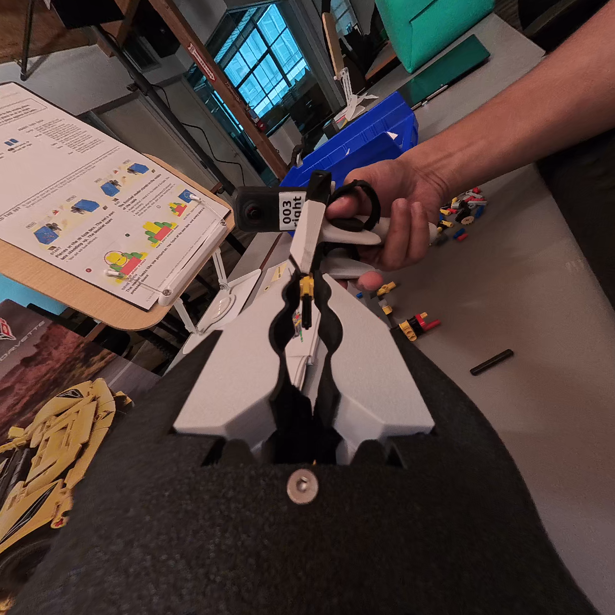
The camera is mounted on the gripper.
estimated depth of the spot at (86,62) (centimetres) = 351
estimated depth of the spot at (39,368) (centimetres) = 31
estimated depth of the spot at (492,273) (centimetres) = 24
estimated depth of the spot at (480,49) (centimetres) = 66
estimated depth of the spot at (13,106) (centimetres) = 46
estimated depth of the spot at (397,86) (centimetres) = 105
